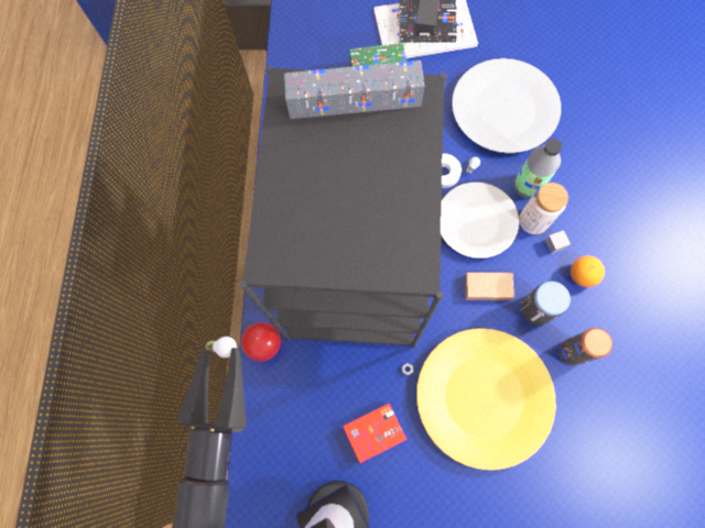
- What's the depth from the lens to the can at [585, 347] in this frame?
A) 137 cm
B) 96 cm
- B)
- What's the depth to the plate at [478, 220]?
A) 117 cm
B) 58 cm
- A)
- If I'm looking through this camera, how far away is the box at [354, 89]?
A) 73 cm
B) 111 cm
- A)
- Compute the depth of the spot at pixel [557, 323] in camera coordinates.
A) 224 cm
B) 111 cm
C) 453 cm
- B)
